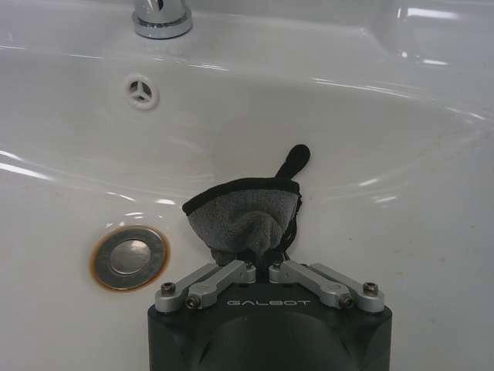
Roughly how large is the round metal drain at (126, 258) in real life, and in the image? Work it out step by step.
Real span ≈ 6.1 cm
Edges: (94, 258), (165, 258)
Span in pixels = 165 − 94 = 71 px
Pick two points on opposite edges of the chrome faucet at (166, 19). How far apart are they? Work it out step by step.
Real span ≈ 4.8 cm
Edges: (133, 19), (191, 19)
Span in pixels = 191 − 133 = 58 px
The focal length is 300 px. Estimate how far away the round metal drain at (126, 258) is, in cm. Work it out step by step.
Depth = focal length × real span / span in pixels = 300 × 6.1 / 71 = 25.8 cm
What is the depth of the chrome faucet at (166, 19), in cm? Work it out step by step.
Depth = focal length × real span / span in pixels = 300 × 4.8 / 58 = 24.8 cm
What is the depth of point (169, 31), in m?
0.24
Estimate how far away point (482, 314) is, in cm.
20.1
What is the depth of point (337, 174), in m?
0.24
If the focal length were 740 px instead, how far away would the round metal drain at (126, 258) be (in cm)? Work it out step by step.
Depth = focal length × real span / span in pixels = 740 × 6.1 / 71 = 63.6 cm
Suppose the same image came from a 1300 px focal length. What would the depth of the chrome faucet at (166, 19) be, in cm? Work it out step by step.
Depth = focal length × real span / span in pixels = 1300 × 4.8 / 58 = 107.6 cm
